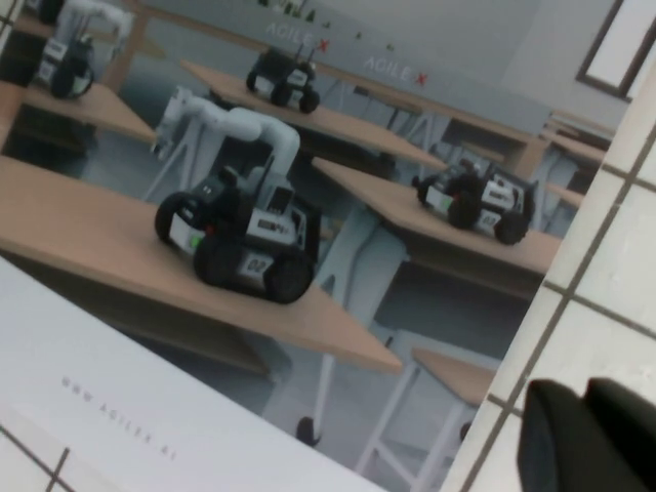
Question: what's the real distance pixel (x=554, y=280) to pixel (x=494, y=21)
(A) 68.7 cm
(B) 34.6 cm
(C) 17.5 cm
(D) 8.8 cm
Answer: (D)

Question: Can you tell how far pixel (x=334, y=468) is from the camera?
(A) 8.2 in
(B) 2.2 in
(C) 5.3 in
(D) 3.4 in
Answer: (A)

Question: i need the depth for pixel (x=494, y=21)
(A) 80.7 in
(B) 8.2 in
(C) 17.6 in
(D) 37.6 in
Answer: (B)

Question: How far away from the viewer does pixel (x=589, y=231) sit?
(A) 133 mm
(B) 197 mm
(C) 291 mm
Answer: (B)

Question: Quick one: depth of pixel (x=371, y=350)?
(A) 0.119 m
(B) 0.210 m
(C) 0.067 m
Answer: (B)

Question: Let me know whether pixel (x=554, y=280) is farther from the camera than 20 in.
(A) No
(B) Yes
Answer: (A)

